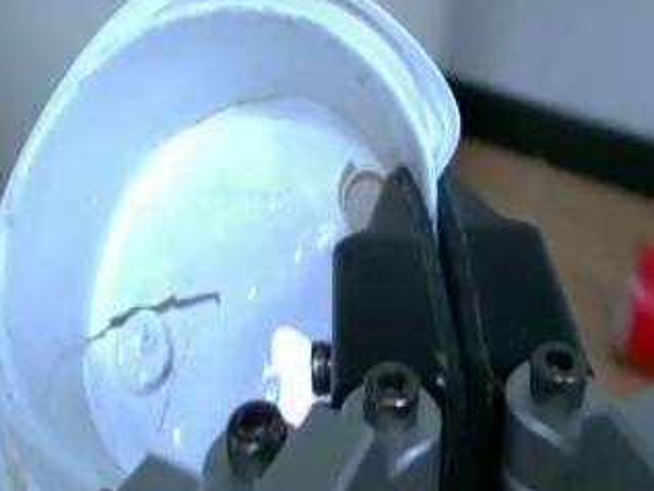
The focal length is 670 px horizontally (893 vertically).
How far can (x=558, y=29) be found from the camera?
787 millimetres

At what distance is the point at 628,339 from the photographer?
0.60 metres

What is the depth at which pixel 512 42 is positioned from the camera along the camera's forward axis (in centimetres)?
81.6

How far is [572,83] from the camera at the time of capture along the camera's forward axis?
2.639ft

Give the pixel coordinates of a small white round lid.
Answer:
(197,242)

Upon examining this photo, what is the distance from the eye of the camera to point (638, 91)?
30.48 inches

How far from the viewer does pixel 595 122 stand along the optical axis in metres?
0.80

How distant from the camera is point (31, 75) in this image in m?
0.39
